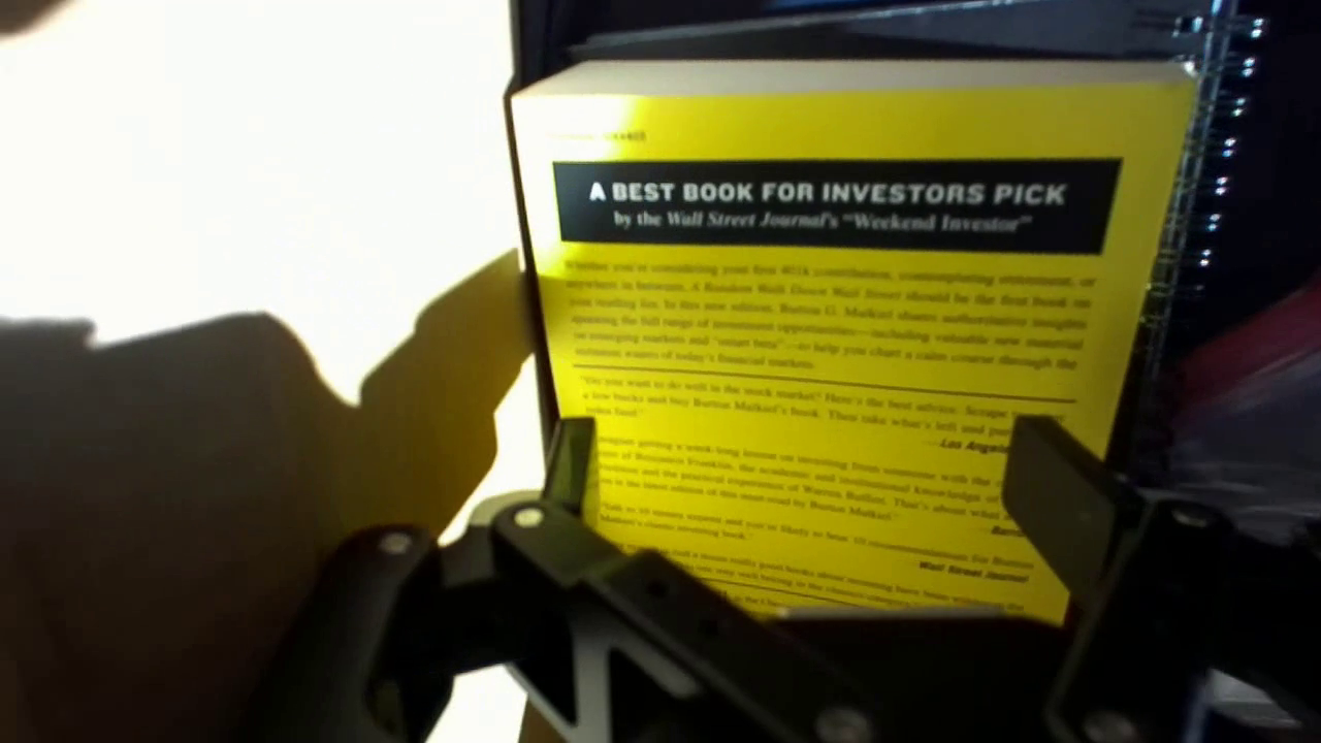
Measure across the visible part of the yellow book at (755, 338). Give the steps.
Actual size ≈ 13.7 cm
Edge pixels: (547, 337), (1132, 341)
Size in the image = √((1132 − 547)² + (341 − 337)²) = 585 px
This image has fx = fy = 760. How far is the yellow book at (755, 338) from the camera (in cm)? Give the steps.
Depth = focal length × actual size ÷ size in the image = 760 × 13.7 ÷ 585 = 17.8 cm
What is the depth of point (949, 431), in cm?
18.5
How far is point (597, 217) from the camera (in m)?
0.180
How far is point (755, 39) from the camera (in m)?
0.186
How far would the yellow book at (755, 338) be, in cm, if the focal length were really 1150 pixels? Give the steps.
Depth = focal length × actual size ÷ size in the image = 1150 × 13.7 ÷ 585 = 26.9 cm
